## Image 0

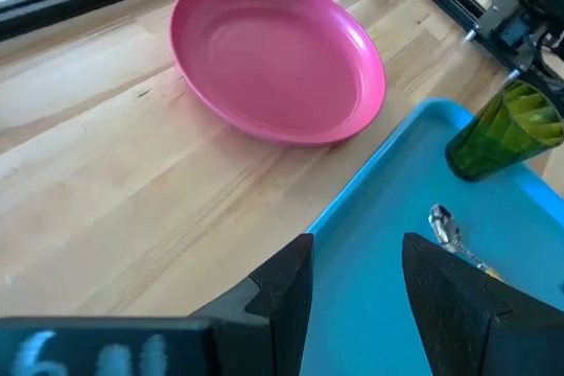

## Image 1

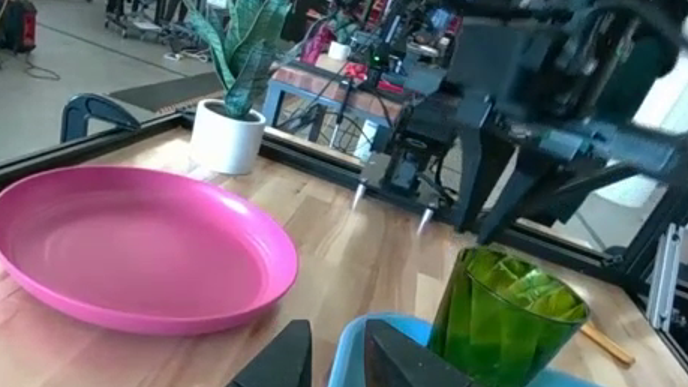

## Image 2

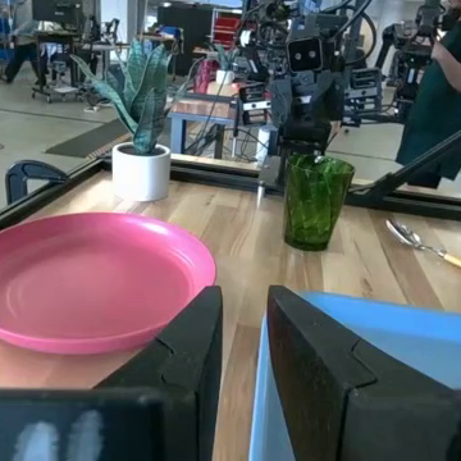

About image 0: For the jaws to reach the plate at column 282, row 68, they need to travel 7.1 centimetres left, 5.5 centimetres up and 33.9 centimetres forward.
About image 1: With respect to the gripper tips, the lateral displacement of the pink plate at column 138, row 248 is 15.5 centimetres left.
